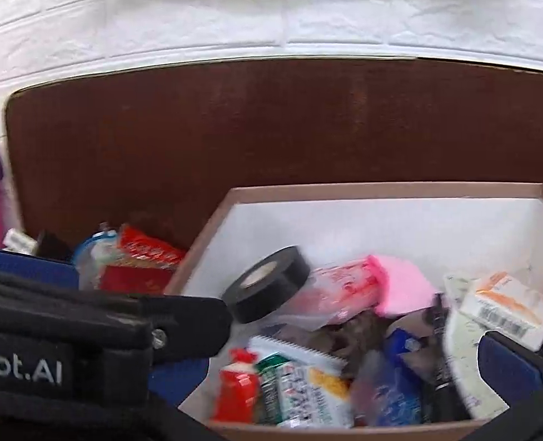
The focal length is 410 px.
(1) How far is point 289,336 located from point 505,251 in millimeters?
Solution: 242 millimetres
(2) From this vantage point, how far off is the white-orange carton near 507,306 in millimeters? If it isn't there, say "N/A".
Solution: 252 millimetres
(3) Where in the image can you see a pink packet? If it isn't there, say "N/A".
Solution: 379,282
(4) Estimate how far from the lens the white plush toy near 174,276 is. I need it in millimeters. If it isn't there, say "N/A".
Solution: N/A
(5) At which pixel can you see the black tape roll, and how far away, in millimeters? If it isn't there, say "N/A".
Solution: 268,282, 300 millimetres
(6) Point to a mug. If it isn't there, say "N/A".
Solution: N/A
